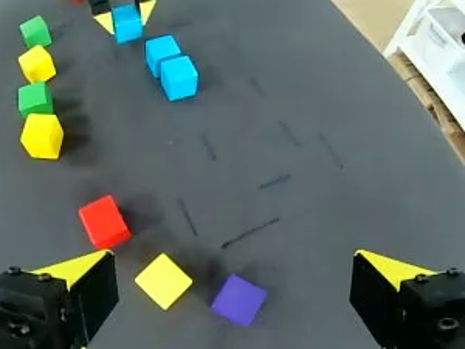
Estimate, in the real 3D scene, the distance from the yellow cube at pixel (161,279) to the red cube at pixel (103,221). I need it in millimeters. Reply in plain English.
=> A string stretched from the yellow cube at pixel (161,279) to the red cube at pixel (103,221) would measure 63 mm.
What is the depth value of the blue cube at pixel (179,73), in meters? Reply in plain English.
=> The camera is separated from the blue cube at pixel (179,73) by 0.313 m.
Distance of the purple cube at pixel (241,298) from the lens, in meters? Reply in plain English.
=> The camera is separated from the purple cube at pixel (241,298) by 0.215 m.
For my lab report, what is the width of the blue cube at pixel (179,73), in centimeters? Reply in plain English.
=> The span of the blue cube at pixel (179,73) from edge to edge is 3.7 cm.
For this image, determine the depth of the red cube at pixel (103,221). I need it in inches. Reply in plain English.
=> Measured from the camera, the red cube at pixel (103,221) is 8.9 in away.
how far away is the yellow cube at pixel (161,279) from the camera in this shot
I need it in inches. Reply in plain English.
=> The yellow cube at pixel (161,279) appears at a camera distance of 8.3 in.
